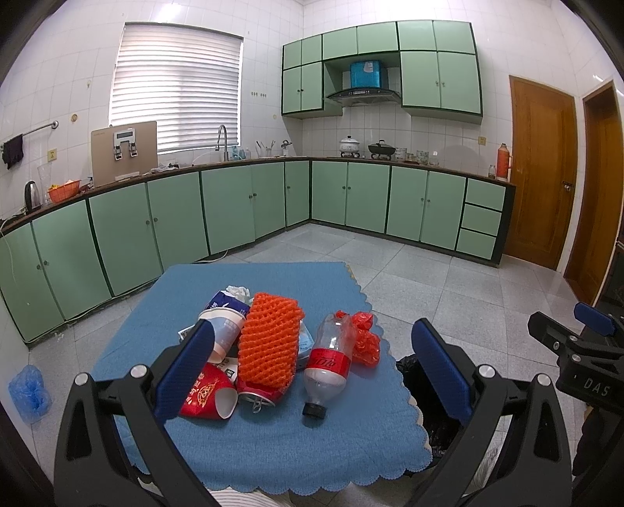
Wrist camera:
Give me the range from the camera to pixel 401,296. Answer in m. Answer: 1.44
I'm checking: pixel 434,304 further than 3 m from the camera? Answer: Nope
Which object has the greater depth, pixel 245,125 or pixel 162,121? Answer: pixel 245,125
